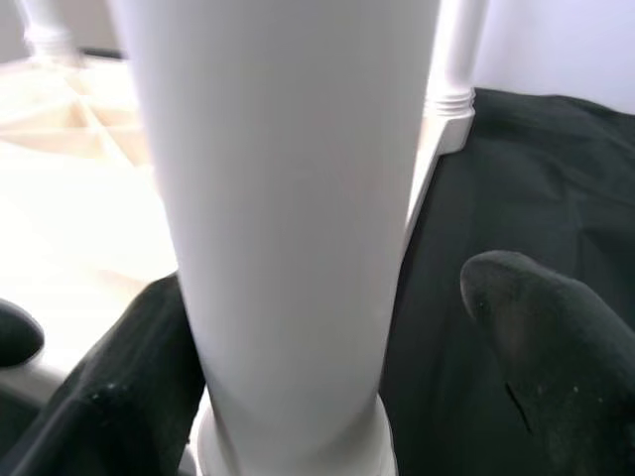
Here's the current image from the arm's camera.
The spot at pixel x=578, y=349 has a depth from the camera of 6.2cm.
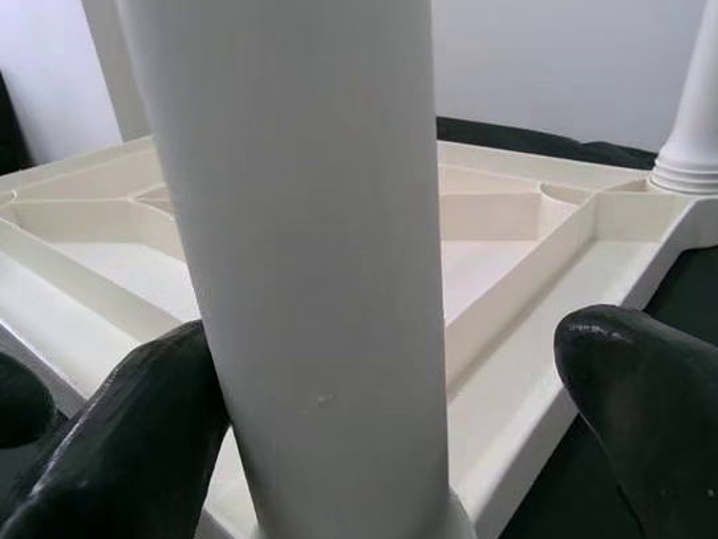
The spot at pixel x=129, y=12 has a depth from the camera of 6.1cm.
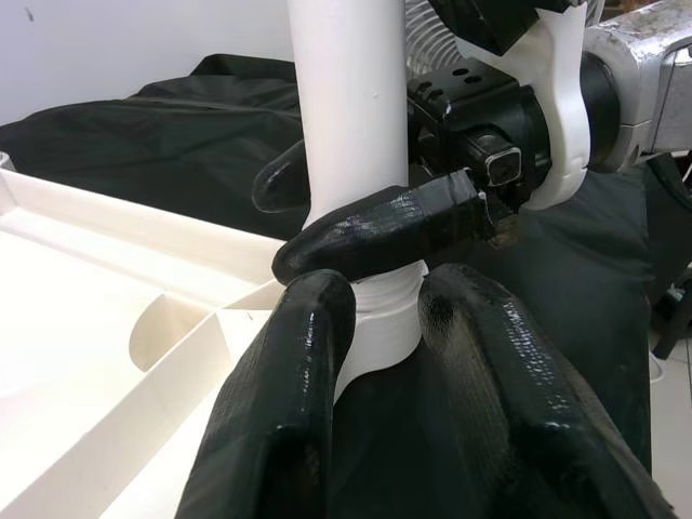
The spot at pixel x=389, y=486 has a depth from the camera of 16.1cm.
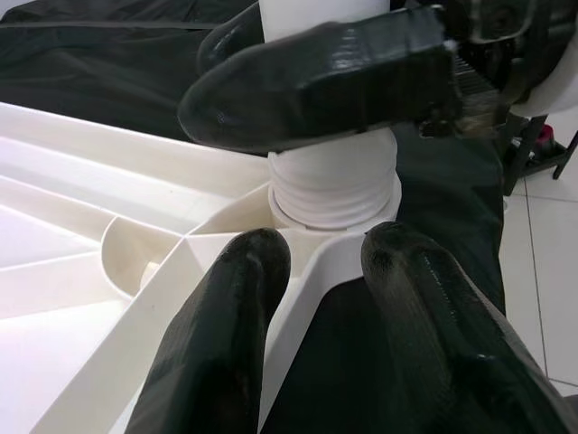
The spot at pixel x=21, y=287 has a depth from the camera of 14.9cm.
